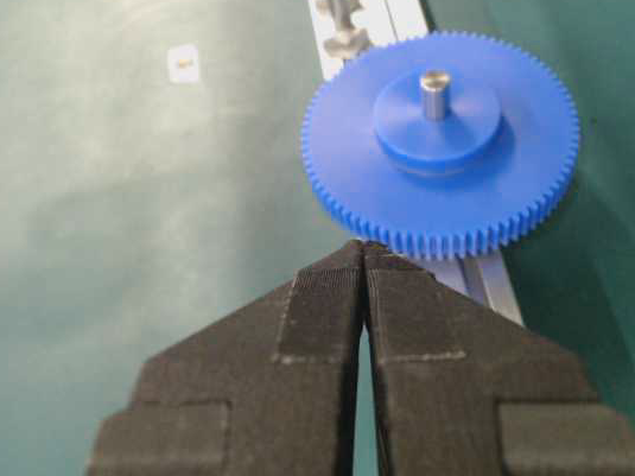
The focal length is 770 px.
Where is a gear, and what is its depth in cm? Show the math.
Position in the image: (455, 185)
Endpoints: (302, 145), (577, 145)
Size in the image = 577 - 302 = 275 px
Real size ≈ 11.5 cm
Distance = focal length × real size / size in the image = 770 × 11.5 / 275 = 32.2 cm
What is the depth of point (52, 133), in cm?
42.4
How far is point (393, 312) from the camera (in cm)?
11.4
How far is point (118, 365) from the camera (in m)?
0.34
